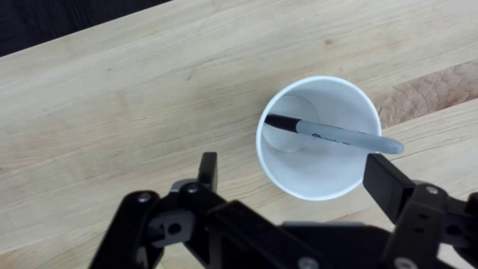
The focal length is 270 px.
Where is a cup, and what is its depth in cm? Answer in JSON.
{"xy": [314, 166], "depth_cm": 24.9}
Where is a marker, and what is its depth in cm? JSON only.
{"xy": [375, 143], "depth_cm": 18.2}
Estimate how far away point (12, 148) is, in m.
0.29
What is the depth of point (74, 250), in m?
0.31
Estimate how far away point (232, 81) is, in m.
0.29
